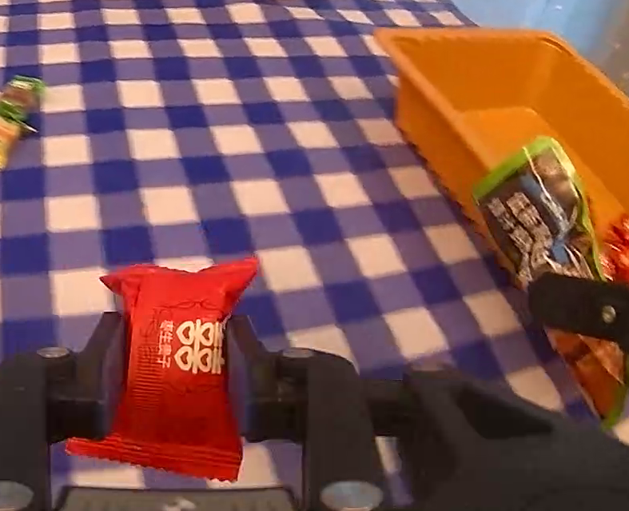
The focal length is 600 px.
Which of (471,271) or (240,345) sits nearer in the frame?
(240,345)

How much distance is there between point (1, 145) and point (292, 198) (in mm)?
183

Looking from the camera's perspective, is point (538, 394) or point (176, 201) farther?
point (176, 201)

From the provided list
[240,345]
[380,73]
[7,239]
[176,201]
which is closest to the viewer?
[240,345]

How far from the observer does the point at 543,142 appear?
0.222m

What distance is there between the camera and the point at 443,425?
8.4cm

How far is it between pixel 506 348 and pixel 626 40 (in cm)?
108.5

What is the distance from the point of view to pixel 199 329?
144 mm

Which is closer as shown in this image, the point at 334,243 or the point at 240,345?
the point at 240,345

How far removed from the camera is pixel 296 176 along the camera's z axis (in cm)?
38.1

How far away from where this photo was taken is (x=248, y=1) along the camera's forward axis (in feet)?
1.696

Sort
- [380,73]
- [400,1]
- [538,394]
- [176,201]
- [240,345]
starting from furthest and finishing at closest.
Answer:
[400,1] → [380,73] → [176,201] → [538,394] → [240,345]

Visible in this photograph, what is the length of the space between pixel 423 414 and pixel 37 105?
0.361 metres

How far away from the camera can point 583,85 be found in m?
0.467

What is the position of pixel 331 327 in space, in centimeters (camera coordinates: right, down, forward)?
(0.9, 3.7, 31.1)

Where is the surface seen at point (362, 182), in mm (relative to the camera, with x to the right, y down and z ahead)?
(32, -47, 392)

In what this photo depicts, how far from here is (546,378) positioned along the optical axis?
1.054 feet

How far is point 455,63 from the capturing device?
0.446 metres

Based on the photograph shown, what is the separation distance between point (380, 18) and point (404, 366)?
0.381 meters

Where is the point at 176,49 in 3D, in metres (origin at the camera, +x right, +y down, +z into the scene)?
(-0.105, -0.161, 0.440)

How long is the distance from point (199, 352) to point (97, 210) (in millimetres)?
208

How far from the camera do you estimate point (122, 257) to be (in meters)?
0.305

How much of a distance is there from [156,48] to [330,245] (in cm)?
22.1
